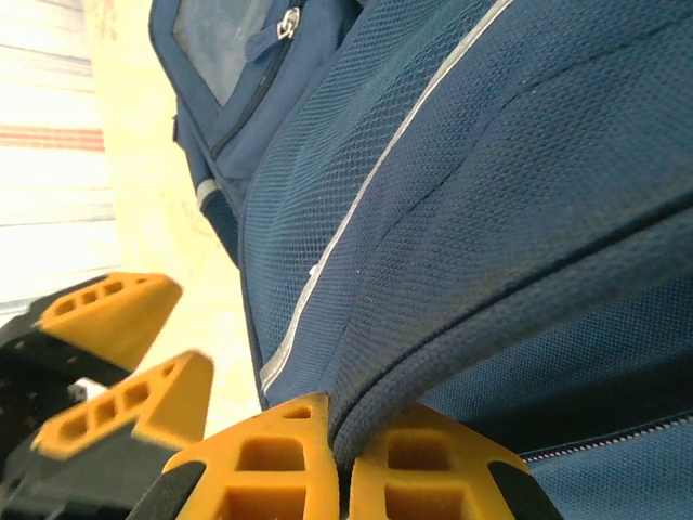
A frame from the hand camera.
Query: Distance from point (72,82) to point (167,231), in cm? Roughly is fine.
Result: 30 centimetres
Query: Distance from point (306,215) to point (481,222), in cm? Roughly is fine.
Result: 8 centimetres
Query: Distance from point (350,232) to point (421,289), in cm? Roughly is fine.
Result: 5 centimetres
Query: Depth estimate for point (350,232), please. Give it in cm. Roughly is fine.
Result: 12 centimetres
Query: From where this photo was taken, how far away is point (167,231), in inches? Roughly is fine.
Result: 19 inches
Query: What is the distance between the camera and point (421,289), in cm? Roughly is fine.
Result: 7 centimetres
